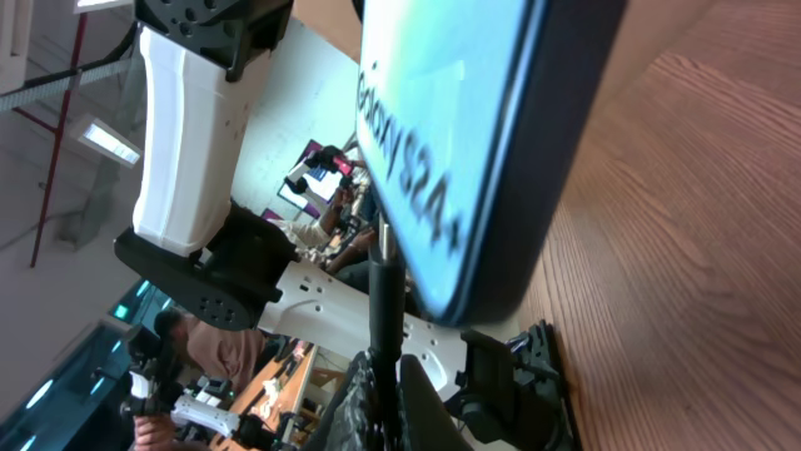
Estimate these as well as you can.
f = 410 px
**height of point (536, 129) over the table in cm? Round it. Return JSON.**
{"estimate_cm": 39}

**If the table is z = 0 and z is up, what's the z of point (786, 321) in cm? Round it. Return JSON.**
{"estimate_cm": 0}

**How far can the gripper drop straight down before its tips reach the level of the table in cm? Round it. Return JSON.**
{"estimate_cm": 36}

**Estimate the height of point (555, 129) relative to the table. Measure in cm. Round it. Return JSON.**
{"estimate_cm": 39}

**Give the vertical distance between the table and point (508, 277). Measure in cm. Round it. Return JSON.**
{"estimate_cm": 38}

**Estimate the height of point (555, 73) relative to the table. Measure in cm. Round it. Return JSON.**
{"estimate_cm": 39}

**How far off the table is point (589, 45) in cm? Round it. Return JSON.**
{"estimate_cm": 39}

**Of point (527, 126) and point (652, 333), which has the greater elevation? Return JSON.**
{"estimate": "point (527, 126)"}

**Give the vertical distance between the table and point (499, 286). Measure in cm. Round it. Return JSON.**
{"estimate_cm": 38}

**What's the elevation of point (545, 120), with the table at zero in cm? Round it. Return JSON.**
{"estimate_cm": 39}

